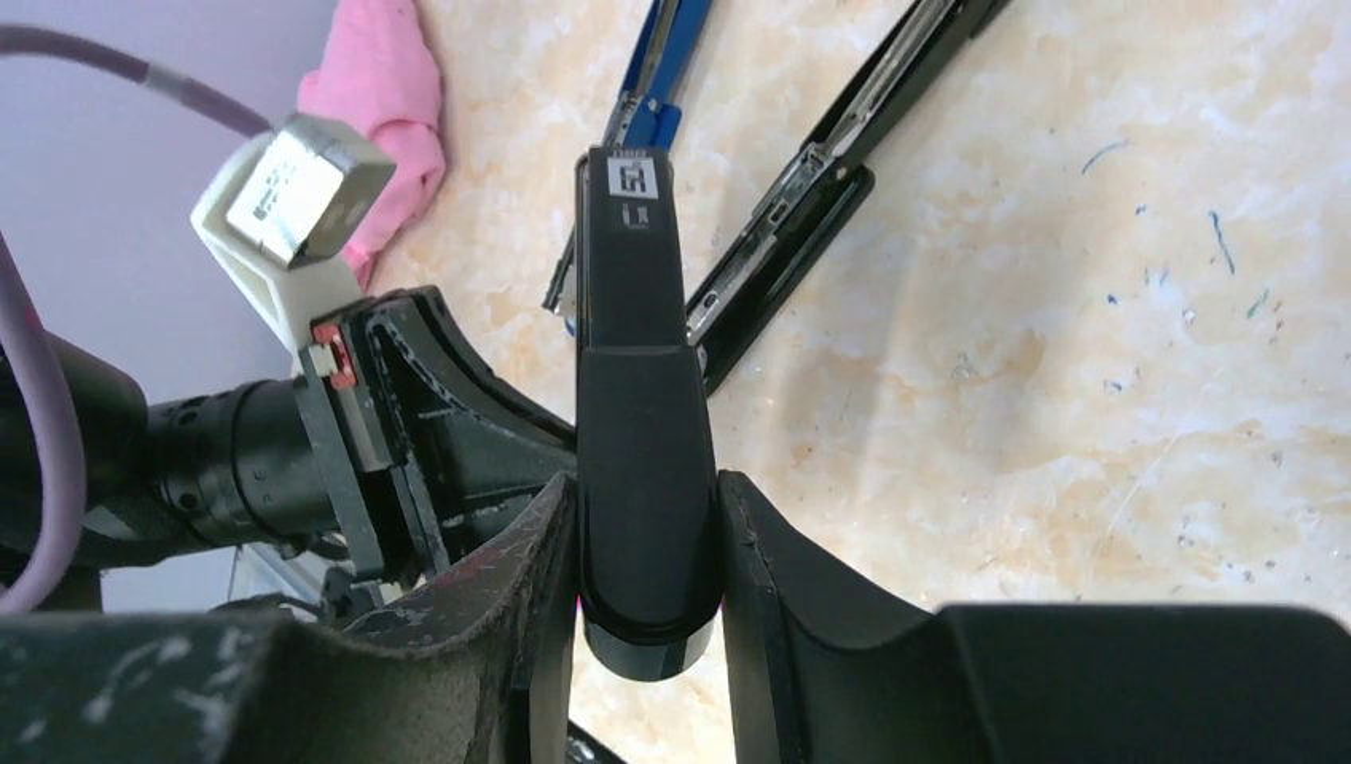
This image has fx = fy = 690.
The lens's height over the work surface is 31.5 centimeters.
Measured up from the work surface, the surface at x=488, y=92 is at 0.0 centimeters.
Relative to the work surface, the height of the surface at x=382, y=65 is 4.8 centimeters.
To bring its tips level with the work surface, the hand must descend 19.9 centimeters.
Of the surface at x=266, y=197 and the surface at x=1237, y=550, the surface at x=1237, y=550 is lower.
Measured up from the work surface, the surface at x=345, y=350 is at 21.3 centimeters.
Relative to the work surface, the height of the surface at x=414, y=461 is 18.8 centimeters.
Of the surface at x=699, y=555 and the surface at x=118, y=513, the surface at x=118, y=513 is higher.
